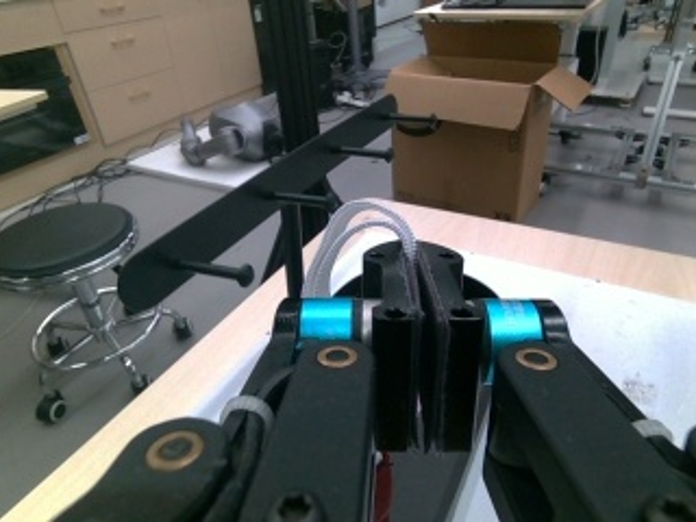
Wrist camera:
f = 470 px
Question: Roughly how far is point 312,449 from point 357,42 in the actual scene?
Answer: 373 centimetres

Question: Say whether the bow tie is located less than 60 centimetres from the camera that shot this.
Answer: no bow tie in this image

